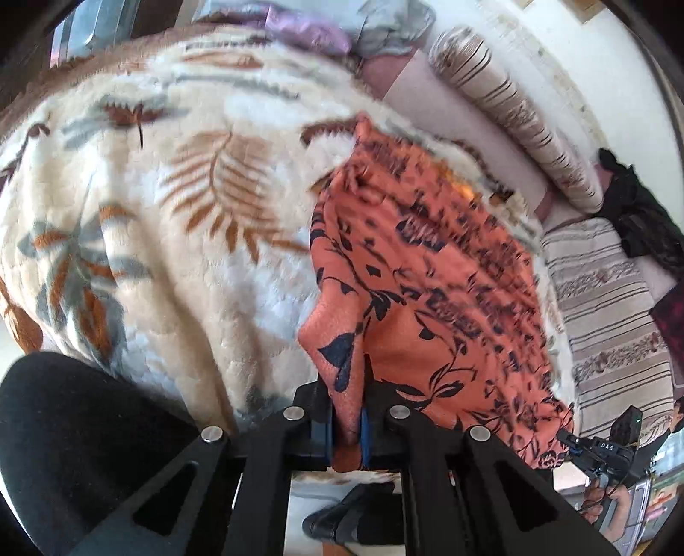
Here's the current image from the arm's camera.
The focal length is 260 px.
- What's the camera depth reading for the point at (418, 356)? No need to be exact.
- 0.20 metres
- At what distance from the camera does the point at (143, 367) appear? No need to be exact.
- 0.13 metres
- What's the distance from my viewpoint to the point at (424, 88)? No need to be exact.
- 0.51 metres
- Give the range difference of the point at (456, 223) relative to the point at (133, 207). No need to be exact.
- 0.20 metres
